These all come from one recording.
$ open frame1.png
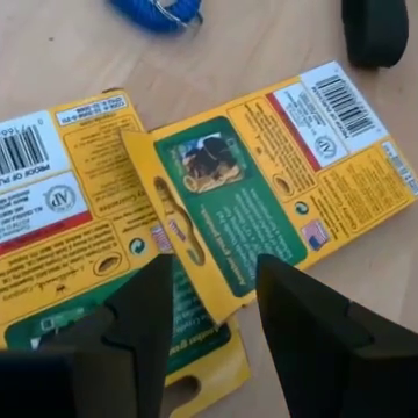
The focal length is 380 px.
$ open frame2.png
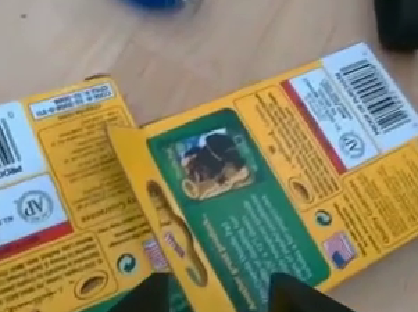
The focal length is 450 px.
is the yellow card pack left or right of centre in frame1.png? right
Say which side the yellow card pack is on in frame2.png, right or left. right
